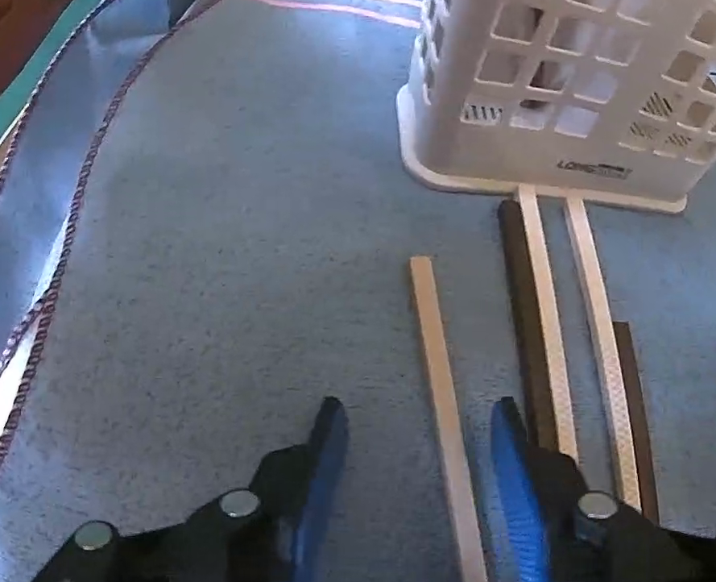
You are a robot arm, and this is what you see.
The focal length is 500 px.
Operator: What's the distance from my viewpoint to the spot at pixel (491, 473)?
Robot: 0.126 meters
Operator: Give me the range from the camera to the spot at pixel (225, 18).
Robot: 0.198 meters
Operator: Report the point-to-point distance between the spot at pixel (155, 410) and the spot at pixel (491, 473).
Robot: 0.092 meters
Operator: How far away does the spot at pixel (39, 318) sit from the point where this was shot?
Robot: 0.117 meters
Operator: what depth is the spot at pixel (556, 243) at
Robot: 0.170 meters
